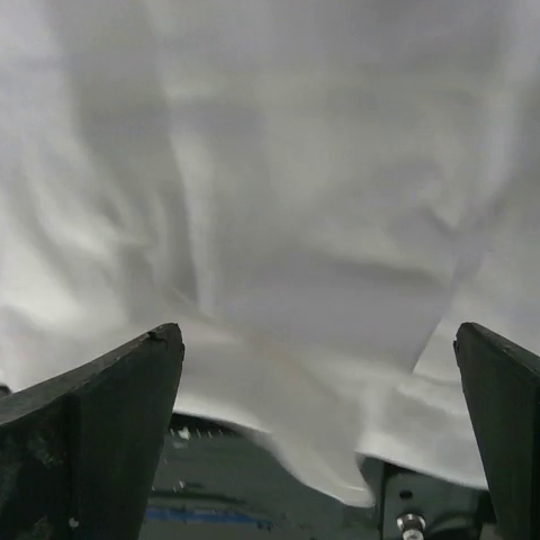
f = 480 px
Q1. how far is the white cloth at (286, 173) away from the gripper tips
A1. Around 2.1 inches

